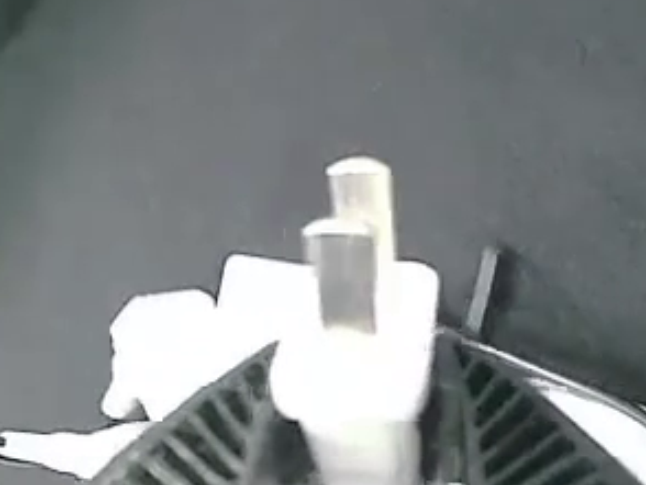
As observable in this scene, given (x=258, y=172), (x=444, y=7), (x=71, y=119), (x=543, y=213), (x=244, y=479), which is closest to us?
(x=244, y=479)

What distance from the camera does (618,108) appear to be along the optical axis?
23.9cm

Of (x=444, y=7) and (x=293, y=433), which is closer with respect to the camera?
(x=293, y=433)

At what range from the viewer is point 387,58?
29.6 cm

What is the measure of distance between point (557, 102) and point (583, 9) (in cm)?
2.4

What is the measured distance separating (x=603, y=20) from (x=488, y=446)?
165 mm

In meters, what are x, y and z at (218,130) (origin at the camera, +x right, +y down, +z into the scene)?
(-0.036, -0.039, 0.355)

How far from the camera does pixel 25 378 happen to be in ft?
1.476

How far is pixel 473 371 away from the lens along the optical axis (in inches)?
4.62

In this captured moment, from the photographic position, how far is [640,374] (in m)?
0.232

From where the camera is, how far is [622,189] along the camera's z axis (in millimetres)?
237

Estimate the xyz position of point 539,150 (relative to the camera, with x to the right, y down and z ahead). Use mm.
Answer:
(56, -24, 255)

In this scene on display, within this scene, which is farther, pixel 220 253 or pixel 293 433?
pixel 220 253

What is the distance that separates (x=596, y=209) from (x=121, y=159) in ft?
0.712

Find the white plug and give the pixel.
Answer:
(359, 402)

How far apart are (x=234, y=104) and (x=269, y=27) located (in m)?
0.030

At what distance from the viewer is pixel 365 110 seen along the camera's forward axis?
302 mm

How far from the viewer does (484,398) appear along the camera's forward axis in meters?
0.113
